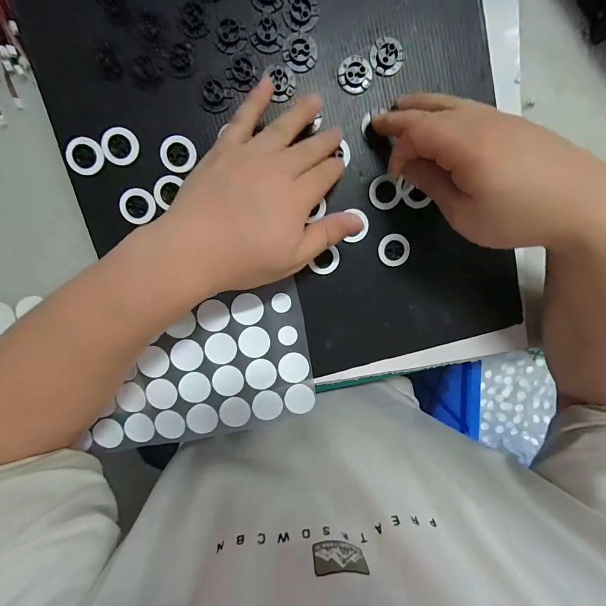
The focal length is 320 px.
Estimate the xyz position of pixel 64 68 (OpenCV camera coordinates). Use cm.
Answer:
(-18.5, -18.2, 24.5)

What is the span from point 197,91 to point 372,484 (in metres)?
0.343

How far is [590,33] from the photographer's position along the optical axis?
0.276m

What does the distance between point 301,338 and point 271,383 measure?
0.165 ft

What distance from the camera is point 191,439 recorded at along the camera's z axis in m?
0.295

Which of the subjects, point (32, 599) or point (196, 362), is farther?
point (196, 362)

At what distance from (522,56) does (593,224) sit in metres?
0.196

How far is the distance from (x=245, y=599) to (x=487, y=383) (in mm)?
676

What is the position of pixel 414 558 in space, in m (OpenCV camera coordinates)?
(0.070, 0.160, 0.197)

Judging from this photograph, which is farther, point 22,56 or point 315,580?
point 22,56

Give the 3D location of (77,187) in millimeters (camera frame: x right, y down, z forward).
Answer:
(-186, -96, 260)

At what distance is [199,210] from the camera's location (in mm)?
192

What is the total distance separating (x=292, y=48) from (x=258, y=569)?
374mm

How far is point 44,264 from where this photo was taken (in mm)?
293

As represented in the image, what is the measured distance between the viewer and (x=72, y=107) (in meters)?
0.250

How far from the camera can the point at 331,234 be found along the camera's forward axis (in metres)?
0.230

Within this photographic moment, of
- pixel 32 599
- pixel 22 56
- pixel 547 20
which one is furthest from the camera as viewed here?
pixel 547 20

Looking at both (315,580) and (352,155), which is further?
(352,155)

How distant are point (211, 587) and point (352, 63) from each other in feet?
1.268

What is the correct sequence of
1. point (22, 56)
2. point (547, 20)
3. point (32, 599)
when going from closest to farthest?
1. point (32, 599)
2. point (22, 56)
3. point (547, 20)

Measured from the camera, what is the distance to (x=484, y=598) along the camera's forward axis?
0.570 ft

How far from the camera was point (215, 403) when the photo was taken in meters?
0.291

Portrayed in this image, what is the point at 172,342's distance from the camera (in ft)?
0.917
